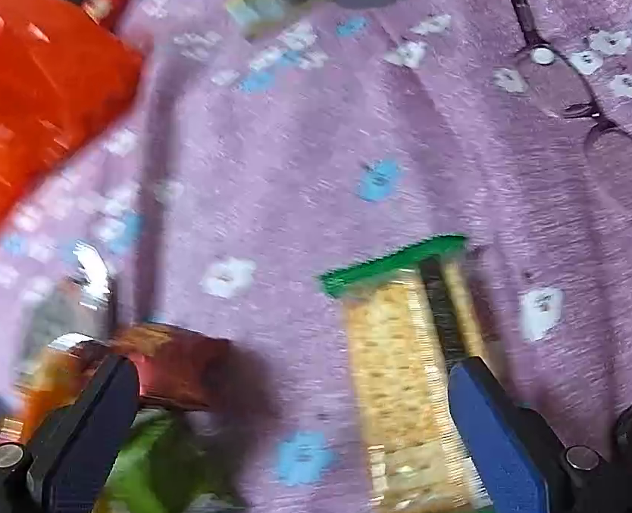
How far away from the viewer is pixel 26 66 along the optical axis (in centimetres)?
31.8

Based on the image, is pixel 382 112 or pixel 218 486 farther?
pixel 382 112

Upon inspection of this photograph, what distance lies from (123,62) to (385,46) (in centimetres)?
23.8

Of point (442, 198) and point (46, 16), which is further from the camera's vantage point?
point (46, 16)

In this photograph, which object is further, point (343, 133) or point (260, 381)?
point (343, 133)

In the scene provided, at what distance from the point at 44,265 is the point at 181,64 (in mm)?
207

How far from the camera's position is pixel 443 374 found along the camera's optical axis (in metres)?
0.15

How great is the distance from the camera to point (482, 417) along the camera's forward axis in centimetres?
9.4

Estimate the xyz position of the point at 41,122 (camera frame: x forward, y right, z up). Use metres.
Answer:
(0.342, -0.239, 0.115)

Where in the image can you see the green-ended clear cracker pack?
(409,393)

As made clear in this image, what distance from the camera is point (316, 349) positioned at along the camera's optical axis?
192mm

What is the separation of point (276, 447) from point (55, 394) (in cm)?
10.3

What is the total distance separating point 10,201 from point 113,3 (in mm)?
361

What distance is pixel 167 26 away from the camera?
18.05 inches

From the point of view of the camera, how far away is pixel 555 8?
0.766 feet

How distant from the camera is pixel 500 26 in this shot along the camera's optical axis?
245mm

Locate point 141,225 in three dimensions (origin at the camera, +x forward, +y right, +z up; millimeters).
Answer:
(265, -105, 18)

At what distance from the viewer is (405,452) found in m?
0.14

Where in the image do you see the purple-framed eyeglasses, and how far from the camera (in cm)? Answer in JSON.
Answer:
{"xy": [602, 105], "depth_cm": 19.1}
